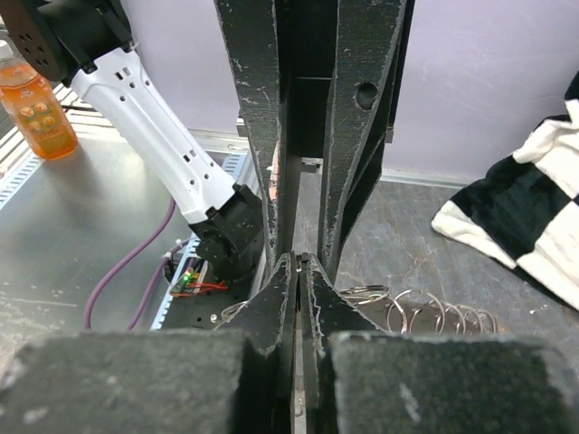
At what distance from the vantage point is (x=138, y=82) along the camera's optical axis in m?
0.408

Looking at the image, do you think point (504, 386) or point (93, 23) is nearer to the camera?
point (504, 386)

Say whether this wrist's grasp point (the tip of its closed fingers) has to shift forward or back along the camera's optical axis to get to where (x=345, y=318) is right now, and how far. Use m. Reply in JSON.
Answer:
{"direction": "back", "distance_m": 0.064}

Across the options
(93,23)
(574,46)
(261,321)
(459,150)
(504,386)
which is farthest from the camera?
(459,150)

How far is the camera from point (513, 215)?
55.9 cm

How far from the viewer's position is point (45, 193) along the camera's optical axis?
2.266ft

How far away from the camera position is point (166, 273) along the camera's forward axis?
576 mm

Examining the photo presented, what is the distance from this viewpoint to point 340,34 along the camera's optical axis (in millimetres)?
127

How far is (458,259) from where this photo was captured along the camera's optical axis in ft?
1.909

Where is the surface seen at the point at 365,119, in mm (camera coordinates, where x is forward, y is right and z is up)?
(138, 27, 34)

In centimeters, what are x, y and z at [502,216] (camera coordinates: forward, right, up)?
(57.7, 32.3, 0.1)

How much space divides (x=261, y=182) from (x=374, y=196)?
1.791 feet

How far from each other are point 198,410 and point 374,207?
25.32 inches

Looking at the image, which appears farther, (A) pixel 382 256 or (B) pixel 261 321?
(A) pixel 382 256

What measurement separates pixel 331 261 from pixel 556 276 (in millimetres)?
504

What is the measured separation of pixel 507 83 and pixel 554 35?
0.283ft

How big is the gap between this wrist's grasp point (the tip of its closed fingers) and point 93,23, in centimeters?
35.8

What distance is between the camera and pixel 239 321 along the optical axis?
85mm

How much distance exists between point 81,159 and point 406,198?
602mm

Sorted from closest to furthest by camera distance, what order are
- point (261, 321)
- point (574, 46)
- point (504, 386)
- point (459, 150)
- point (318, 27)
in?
point (504, 386), point (261, 321), point (318, 27), point (574, 46), point (459, 150)

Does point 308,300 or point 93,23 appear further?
point 93,23

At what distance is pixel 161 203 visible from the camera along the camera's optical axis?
667 mm

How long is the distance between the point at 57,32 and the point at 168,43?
0.350 meters

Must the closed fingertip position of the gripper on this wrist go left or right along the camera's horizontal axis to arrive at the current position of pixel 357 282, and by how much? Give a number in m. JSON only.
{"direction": "right", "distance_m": 0.095}

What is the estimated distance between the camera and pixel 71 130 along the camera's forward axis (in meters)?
0.747

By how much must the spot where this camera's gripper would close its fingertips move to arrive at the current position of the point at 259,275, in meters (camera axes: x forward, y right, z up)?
(0.422, -0.047, -0.068)

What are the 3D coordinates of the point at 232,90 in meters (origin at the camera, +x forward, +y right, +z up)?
(0.721, -0.104, 0.231)
